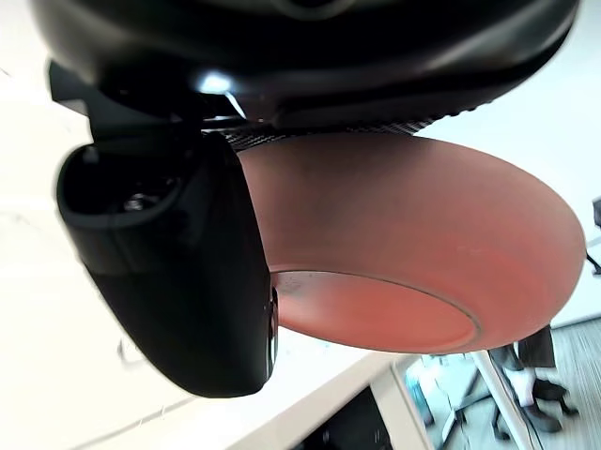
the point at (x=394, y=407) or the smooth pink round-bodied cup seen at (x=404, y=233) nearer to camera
The smooth pink round-bodied cup seen at (x=404, y=233).
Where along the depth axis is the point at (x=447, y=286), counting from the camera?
About 8.0 cm.
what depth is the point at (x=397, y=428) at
About 52.4 cm.
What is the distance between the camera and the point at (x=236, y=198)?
About 5.8 cm.
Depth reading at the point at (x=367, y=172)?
About 7.3 cm.
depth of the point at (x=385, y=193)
About 7.3 cm.
